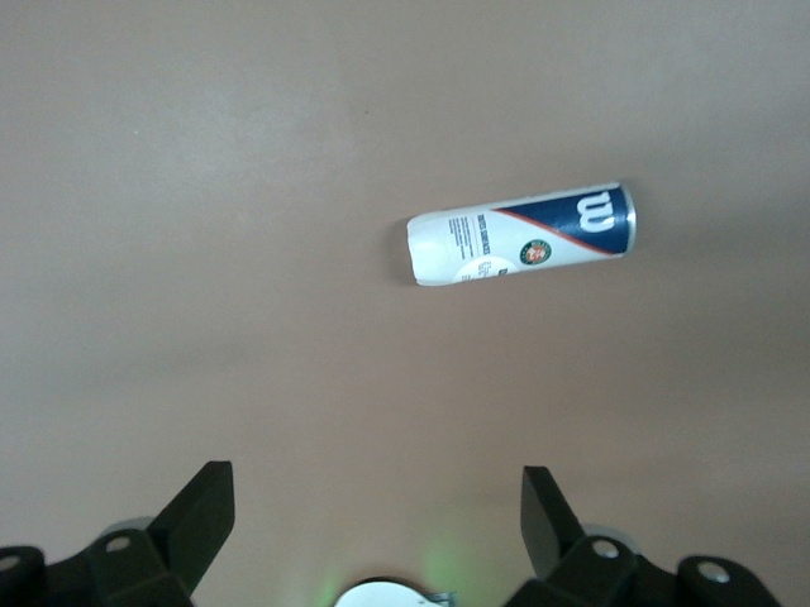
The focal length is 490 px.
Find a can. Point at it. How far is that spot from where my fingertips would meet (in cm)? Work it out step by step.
Where the fingertips would meet: at (378, 494), depth ≈ 16.4 cm
Can: at (575, 226), depth ≈ 45.5 cm
Forward = object depth - fingertip depth = 45.5 - 16.4 = 29.1 cm
Right of the fingertips ≈ 16.5 cm
Down from the fingertips ≈ -13.9 cm
Distance = sqrt(forward^2 + right^2 + down^2) = sqrt(29.1^2 + 16.5^2 + (-13.9)^2) = 36.2 cm
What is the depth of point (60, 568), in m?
0.104
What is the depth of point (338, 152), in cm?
51.1
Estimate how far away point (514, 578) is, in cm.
68.2
